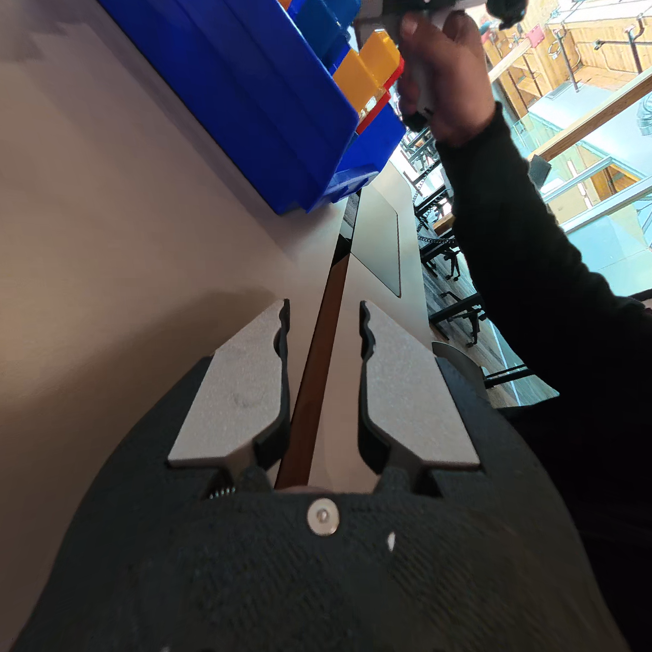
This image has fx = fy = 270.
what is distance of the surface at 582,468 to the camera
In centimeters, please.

It's about 33.0 centimeters away.

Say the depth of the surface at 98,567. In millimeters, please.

Roughly 47 millimeters from the viewpoint.

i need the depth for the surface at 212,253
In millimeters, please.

Depth: 179 millimeters.

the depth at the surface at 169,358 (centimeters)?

13.2 centimeters from the camera.

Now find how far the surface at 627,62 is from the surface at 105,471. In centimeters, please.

Estimated: 669.1 centimeters.

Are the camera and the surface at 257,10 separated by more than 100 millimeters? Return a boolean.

True

